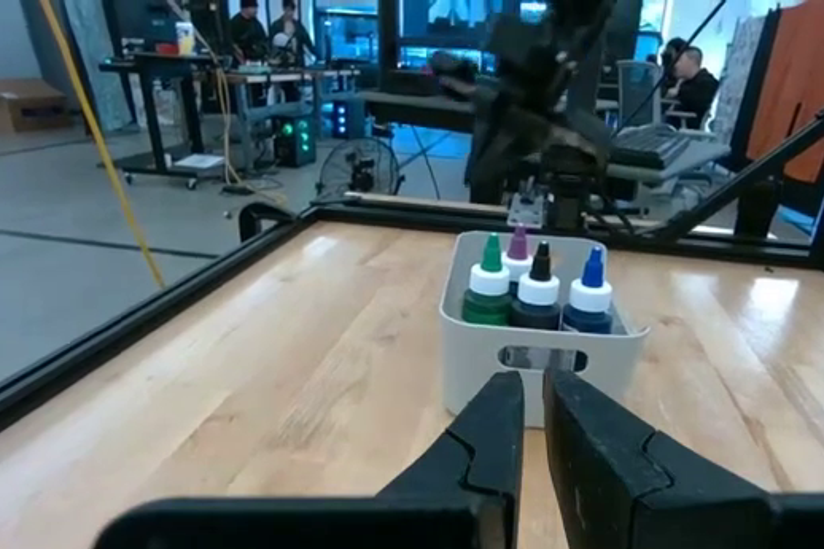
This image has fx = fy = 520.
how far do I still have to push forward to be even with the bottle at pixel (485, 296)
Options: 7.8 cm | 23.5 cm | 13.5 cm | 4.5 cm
23.5 cm
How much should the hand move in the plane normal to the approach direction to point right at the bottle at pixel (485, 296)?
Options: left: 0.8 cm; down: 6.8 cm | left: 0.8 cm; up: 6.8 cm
left: 0.8 cm; down: 6.8 cm
